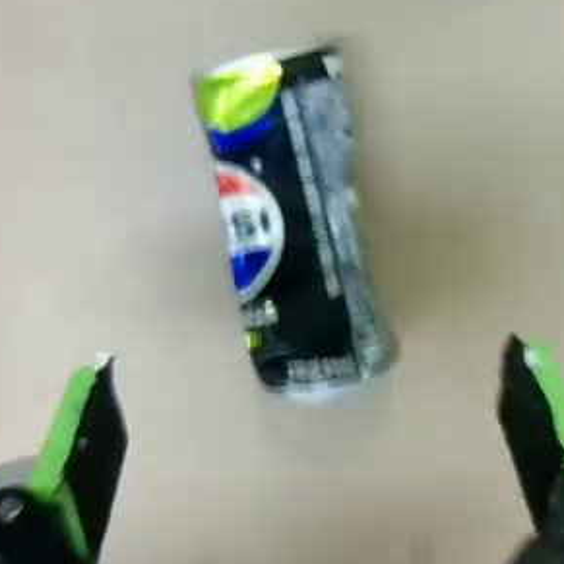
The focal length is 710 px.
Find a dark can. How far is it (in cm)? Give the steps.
Location: (274, 113)
Edge pixels: (263, 55), (325, 388)
Apparent size = sqrt((325 - 263)^2 + (388 - 55)^2) = 339 px
True size ≈ 10.8 cm
Depth = focal length * true size / apparent size = 710 * 10.8 / 339 = 22.6 cm
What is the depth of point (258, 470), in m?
0.28
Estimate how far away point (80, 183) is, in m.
0.27
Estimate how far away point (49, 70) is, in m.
0.27
